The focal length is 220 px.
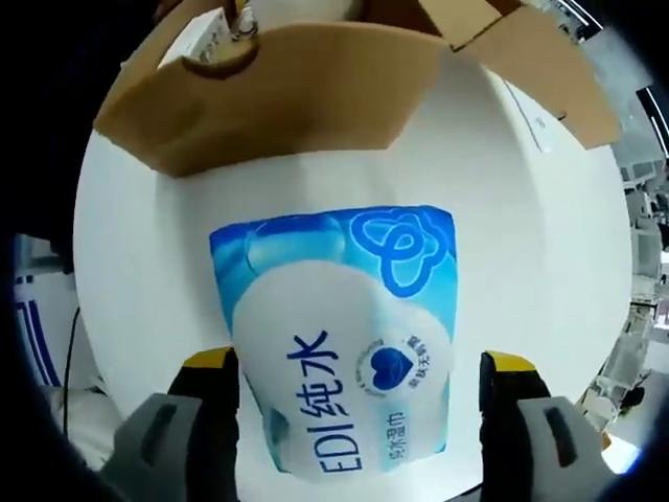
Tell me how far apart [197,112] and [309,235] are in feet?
0.255

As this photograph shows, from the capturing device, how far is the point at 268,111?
0.078 meters

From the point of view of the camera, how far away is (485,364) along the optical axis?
0.082 metres

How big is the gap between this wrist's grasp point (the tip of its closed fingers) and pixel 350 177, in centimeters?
10.4

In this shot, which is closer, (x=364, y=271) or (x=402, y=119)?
(x=364, y=271)

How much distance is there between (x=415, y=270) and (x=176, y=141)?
0.130 metres

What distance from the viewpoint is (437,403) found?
0.222ft

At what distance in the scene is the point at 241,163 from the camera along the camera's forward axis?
4.84 inches

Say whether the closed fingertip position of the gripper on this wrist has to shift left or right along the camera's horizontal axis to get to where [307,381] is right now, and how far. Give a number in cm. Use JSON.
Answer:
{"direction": "left", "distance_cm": 2.5}

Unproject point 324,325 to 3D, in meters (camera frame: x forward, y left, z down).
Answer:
(0.063, 0.008, 0.021)

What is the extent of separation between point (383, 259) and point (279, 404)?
2.45 inches

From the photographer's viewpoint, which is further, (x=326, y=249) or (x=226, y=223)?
(x=226, y=223)

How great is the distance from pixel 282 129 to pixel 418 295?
99 mm

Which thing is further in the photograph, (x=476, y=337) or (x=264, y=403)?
(x=476, y=337)

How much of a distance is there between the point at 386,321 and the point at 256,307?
4.0cm

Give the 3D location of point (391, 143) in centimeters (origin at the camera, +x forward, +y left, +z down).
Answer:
(12.4, -2.6, -7.0)

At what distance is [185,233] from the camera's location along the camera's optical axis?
11.8 centimetres

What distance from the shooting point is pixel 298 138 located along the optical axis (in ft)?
0.353

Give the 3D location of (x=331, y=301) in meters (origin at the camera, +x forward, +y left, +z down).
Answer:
(0.063, 0.005, 0.014)

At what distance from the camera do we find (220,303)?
12.0cm

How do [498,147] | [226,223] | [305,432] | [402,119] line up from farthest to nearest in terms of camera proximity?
[498,147] → [226,223] → [402,119] → [305,432]

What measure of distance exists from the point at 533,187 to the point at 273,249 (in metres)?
0.222

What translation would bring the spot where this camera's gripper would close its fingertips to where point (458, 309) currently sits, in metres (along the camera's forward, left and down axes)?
(0.009, -0.063, -0.018)

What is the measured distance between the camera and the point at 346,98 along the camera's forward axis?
7.8cm

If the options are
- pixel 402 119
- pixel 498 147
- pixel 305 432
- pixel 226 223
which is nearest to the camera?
pixel 305 432

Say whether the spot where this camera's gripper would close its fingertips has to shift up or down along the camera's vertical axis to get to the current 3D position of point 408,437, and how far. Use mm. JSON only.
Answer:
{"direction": "down", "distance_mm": 19}

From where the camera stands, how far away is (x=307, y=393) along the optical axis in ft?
0.202
